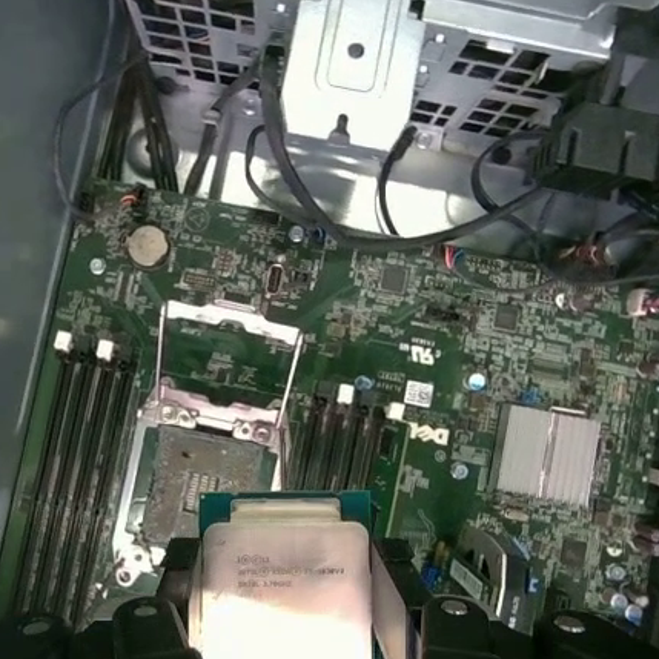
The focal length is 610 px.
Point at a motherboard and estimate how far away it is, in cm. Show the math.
Position in the image: (231, 351)
Opposite edges: (35, 396), (646, 509)
Span in the image = √((646 - 35)² + (509 - 396)²) = 621 px
Actual span ≈ 30.3 cm
Distance = focal length · actual span / span in the image = 610 · 30.3 / 621 = 29.8 cm
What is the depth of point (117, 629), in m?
0.102
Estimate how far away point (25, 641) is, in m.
0.100
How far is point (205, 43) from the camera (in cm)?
28.0
